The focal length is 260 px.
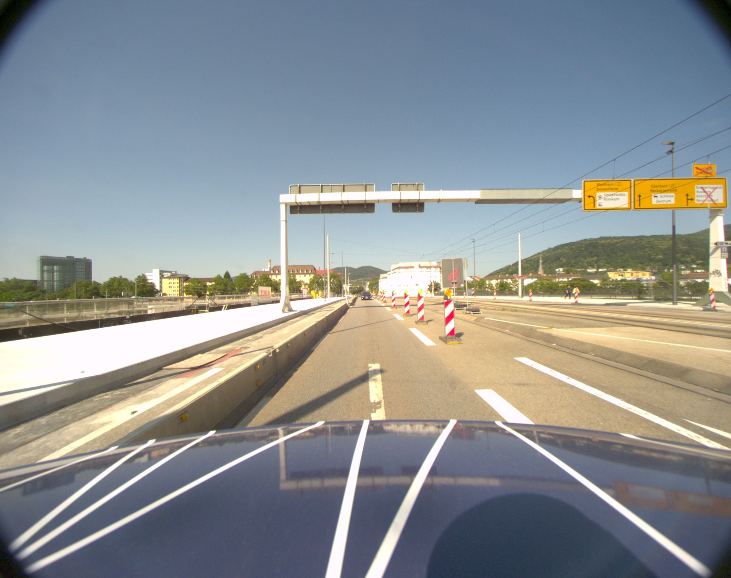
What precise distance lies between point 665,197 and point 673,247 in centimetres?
548

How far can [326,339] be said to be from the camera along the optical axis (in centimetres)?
873

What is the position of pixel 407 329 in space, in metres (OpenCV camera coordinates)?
(1.63, 1.50, 10.24)

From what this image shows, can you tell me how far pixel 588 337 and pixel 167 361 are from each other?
1076 cm

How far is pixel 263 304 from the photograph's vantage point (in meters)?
26.3

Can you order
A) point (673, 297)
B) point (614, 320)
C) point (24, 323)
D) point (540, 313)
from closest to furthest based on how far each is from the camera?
point (24, 323) → point (614, 320) → point (540, 313) → point (673, 297)

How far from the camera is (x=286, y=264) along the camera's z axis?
55.2 ft

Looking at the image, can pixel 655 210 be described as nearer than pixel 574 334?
No

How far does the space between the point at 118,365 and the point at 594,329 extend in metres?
12.9

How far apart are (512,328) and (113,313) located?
1592 cm

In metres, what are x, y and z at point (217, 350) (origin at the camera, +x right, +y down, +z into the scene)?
(-4.58, 1.80, 7.89)

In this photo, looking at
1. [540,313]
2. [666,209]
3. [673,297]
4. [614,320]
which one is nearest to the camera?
[614,320]

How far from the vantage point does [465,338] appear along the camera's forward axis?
27.1 feet

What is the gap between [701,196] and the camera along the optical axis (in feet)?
54.3

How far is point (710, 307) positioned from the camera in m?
16.6

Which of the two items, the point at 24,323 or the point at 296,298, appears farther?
the point at 296,298

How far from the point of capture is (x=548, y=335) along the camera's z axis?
7510mm

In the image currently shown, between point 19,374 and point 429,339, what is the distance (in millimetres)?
9326

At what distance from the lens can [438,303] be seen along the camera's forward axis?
24.9 metres

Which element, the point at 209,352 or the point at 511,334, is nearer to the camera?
the point at 209,352

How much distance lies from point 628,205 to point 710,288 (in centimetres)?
809

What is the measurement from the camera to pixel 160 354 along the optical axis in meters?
6.46

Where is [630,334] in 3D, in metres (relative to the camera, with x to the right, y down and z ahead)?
(7.47, 1.22, 7.27)
